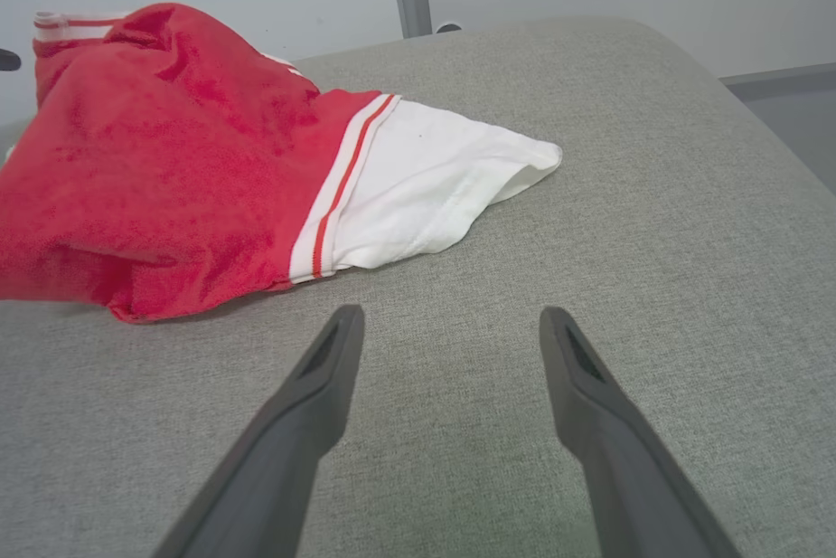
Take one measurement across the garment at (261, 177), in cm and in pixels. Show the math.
Actual size ≈ 21.6 cm
Edges: (17, 143), (481, 209)
Size in pixels = √((481 − 17)² + (209 − 143)²) = 469 px
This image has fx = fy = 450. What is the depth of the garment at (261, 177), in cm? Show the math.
Depth = focal length × actual size / size in pixels = 450 × 21.6 / 469 = 20.7 cm
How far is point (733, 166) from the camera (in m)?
0.262
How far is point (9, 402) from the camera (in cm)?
19.5
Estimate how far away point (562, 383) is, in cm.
8.9
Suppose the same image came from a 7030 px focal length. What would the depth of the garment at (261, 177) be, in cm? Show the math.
Depth = focal length × actual size / size in pixels = 7030 × 21.6 / 469 = 323.8 cm
